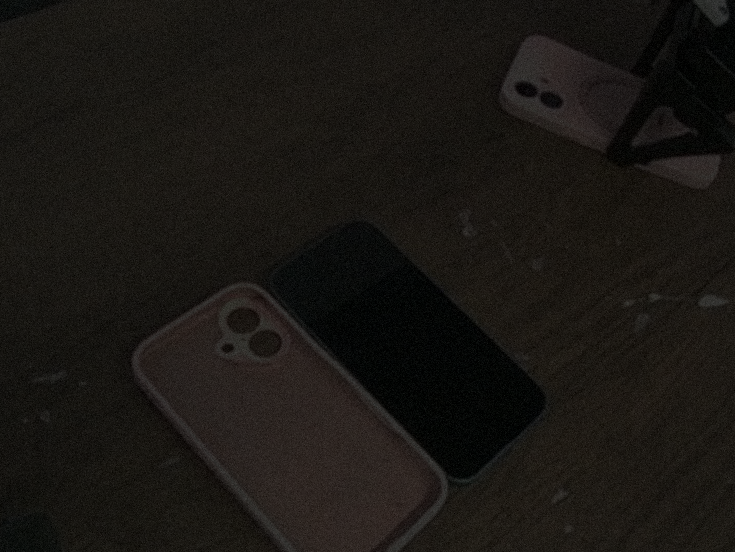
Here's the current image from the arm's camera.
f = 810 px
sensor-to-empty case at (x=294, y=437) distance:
38 cm
